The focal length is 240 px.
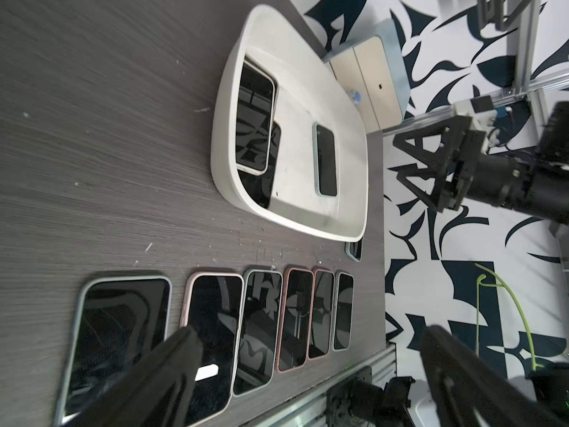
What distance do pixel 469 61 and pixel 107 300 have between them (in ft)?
2.853

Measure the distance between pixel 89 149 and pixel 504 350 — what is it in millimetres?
920

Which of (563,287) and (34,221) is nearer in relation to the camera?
(34,221)

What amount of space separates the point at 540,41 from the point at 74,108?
0.891 metres

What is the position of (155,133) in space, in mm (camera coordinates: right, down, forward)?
(-143, -84, 278)

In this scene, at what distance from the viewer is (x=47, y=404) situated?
0.208 metres

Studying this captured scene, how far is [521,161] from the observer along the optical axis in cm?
24.4

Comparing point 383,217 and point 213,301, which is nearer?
point 213,301

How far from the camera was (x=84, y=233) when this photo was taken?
0.230m

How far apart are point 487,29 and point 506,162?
19.14 inches

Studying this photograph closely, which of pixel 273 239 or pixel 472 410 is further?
pixel 273 239

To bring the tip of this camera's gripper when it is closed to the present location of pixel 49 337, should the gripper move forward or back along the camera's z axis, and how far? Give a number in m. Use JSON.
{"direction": "forward", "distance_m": 0.115}

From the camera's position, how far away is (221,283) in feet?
1.044

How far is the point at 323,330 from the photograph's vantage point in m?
0.467

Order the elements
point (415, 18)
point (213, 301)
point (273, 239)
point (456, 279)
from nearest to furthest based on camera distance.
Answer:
point (213, 301) → point (273, 239) → point (415, 18) → point (456, 279)

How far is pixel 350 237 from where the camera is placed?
0.430m

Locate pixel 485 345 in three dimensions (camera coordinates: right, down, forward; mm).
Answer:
(547, 337, 612)

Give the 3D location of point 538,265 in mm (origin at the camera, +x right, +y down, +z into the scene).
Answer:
(655, 126, 560)

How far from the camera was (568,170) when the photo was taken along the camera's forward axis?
224mm

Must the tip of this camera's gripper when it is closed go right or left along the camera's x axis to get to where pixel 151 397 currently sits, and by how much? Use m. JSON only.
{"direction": "left", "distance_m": 0.049}

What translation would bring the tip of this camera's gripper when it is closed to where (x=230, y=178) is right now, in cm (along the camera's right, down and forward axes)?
(-6.5, -8.3, 16.4)

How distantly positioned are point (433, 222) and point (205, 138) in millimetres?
736

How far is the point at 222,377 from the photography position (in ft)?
1.018

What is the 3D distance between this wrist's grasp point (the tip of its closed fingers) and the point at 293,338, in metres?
0.346

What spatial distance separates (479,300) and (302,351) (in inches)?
22.07

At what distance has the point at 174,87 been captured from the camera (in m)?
0.297

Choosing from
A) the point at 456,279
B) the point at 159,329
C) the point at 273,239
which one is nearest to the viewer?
the point at 159,329
